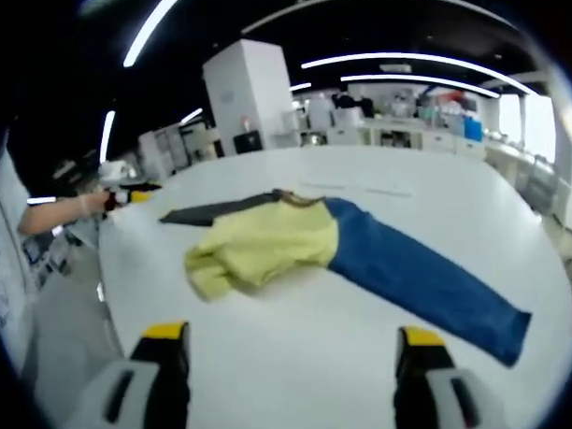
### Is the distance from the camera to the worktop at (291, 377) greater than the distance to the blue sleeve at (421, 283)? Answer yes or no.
No

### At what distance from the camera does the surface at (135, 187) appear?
40.8 cm from the camera.

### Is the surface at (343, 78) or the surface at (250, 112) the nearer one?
Pretty sure it's the surface at (250, 112).

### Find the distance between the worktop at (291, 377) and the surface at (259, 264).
It's about 14.9 cm.

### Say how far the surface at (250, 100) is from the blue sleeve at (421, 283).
Best guess: 300.8 cm.

